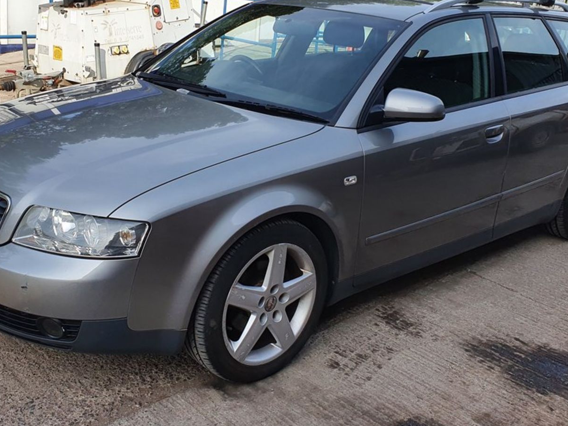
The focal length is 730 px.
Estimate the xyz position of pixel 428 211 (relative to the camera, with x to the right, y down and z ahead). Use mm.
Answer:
(729, -9, 3760)

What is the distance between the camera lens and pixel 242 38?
413 cm

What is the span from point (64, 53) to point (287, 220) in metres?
5.46

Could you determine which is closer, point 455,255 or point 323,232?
point 323,232

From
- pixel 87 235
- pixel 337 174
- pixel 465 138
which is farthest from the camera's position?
pixel 465 138

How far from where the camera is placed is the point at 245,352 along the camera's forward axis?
121 inches

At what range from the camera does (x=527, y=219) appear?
15.3 ft

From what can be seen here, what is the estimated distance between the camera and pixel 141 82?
3.97m

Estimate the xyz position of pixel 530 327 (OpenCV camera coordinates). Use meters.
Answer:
(1.29, 0.59, 3.96)

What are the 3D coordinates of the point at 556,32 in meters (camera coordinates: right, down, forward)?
(1.76, -1.17, 4.80)

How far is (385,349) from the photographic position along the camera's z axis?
140 inches

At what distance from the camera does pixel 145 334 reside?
277 cm

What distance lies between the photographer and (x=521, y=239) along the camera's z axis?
17.3 feet

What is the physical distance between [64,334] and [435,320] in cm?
200

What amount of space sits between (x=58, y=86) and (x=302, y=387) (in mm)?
5755

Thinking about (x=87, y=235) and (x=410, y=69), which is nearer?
(x=87, y=235)

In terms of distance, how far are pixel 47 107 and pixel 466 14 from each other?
91.2 inches

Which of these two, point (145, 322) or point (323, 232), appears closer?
point (145, 322)

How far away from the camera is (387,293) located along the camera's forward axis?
4172mm

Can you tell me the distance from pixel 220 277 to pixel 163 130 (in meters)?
0.73

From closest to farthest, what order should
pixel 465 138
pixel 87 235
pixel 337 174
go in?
1. pixel 87 235
2. pixel 337 174
3. pixel 465 138

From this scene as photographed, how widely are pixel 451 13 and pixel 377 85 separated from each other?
2.72 ft

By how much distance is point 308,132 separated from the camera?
10.6 feet
